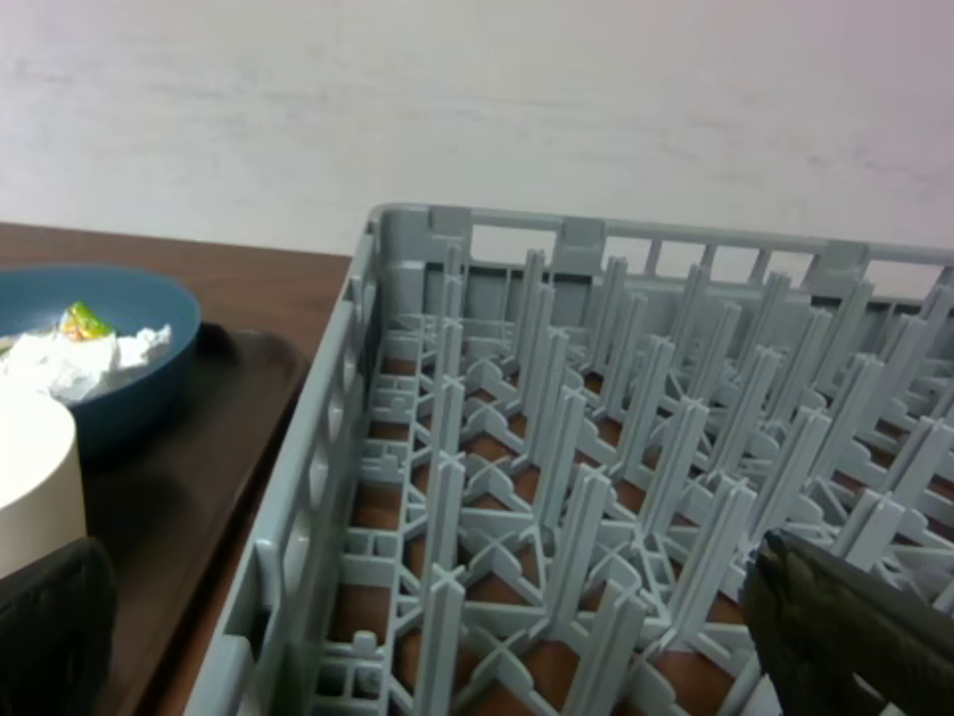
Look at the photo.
[INFO] the large grey plastic dishwasher rack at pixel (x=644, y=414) offset from the fingertips along pointing direction (metres): 0.23
[INFO] hand lateral shift for the large grey plastic dishwasher rack (metres; positive means left): -0.12
